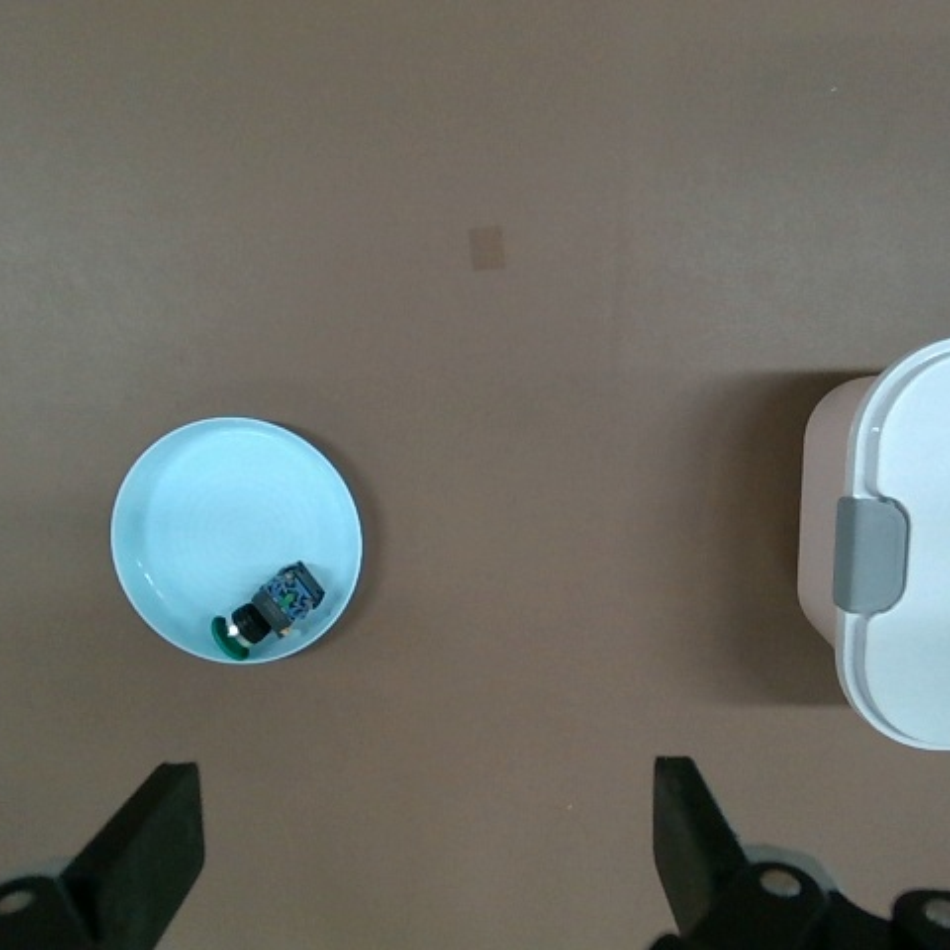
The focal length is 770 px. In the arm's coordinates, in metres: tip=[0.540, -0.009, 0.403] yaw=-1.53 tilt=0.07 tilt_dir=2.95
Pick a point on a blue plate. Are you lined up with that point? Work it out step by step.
Blue plate: at (230, 499)
Spot straight below the gripper: (476, 482)
Gap right in the picture ≈ -0.184 m
Gap up in the picture ≈ -0.008 m
Picture right, in the arm's axes = (cos(yaw), sin(yaw)) = (cos(-1.53), sin(-1.53)) = (0.041, -0.999)
Picture up, in the arm's axes = (-sin(yaw), cos(yaw)) = (0.999, 0.041)
Move = gap right × picture right + gap up × picture up = -0.184 × (0.041, -0.999) + (-0.008) × (0.999, 0.041) = (-0.016, 0.183) m
Goal = tip + move = (0.540, -0.009) + (-0.016, 0.183) = (0.524, 0.174) m
Distance to move = √((-0.016)² + 0.183²) = 0.184 m
Lined up (within 0.02 m)? 0.184 ≥ 0.02, so no
